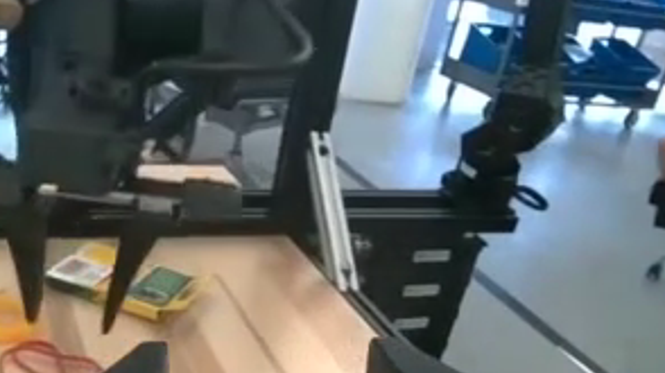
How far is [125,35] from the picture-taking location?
0.368 m

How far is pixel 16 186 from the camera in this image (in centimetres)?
39.3

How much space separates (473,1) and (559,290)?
85.47 inches

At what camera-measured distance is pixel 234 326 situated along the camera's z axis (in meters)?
0.548

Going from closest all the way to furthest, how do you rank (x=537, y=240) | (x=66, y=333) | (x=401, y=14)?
(x=66, y=333) → (x=537, y=240) → (x=401, y=14)

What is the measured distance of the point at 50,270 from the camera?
54.6 centimetres

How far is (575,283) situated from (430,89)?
7.350 feet

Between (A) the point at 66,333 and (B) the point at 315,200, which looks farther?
(B) the point at 315,200

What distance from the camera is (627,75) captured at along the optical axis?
4.841 metres

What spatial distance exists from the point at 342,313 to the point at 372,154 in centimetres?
305.8

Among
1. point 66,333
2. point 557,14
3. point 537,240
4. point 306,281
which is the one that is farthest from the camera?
point 537,240

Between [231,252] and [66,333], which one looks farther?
[231,252]

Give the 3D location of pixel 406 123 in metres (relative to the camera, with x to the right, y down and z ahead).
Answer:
(0.393, -0.351, 4.322)

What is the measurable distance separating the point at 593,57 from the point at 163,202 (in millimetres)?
4684

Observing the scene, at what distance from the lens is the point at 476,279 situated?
2742mm

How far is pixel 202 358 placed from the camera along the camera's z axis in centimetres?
50.0

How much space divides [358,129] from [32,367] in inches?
141.16

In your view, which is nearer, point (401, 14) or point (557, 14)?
point (557, 14)

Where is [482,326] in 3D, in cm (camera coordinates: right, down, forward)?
(46.7, 45.0, 241.3)

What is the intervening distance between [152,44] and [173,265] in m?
0.291

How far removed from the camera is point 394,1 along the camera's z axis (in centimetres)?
423.7

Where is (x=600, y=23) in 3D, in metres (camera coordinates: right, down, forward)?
(1.598, -0.980, 4.878)

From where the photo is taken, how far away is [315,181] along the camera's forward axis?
2.260 feet
